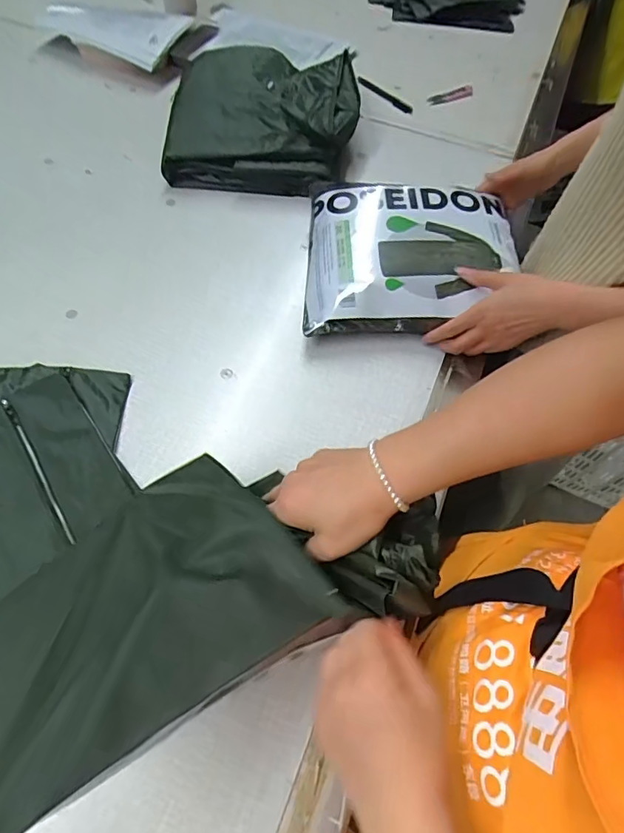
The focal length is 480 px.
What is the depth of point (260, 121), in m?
0.737
